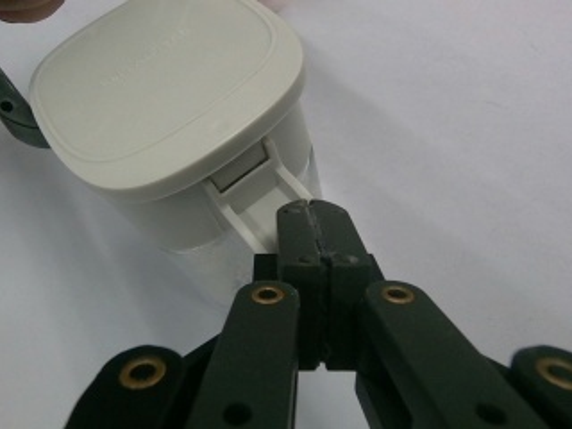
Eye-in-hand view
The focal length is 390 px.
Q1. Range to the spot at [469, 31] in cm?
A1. 25.8

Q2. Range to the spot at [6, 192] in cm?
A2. 27.4

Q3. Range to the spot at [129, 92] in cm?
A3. 11.5

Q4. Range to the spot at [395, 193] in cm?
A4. 20.5

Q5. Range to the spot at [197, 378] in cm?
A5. 6.2

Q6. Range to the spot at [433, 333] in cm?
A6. 6.2

